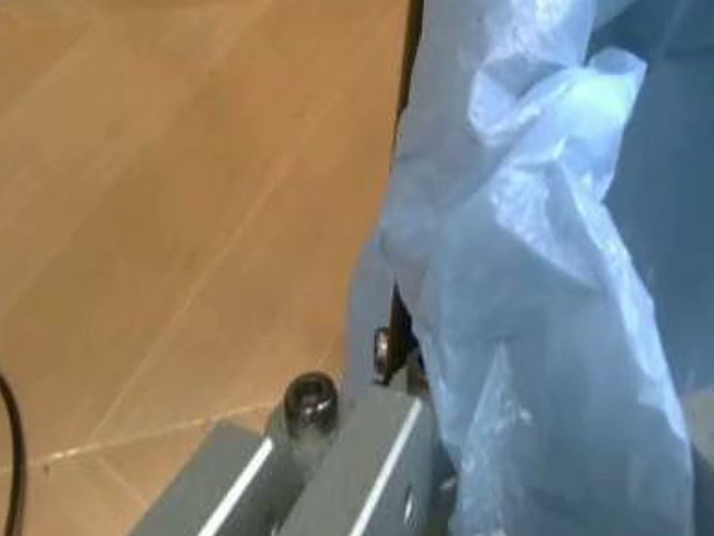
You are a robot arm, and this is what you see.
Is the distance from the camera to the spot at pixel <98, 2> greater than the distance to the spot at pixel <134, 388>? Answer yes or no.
yes
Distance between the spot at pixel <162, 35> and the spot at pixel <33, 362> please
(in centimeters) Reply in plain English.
The actual distance between the spot at pixel <162, 35> and the spot at pixel <33, 362> is close to 31.3 cm.
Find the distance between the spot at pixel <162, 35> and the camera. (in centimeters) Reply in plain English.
The camera sees the spot at pixel <162, 35> at a depth of 74.5 cm.
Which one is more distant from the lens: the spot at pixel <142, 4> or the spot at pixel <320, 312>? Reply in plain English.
Of the spot at pixel <142, 4> and the spot at pixel <320, 312>, the more remote from the camera is the spot at pixel <142, 4>.
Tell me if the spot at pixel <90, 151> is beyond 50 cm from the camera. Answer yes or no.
yes
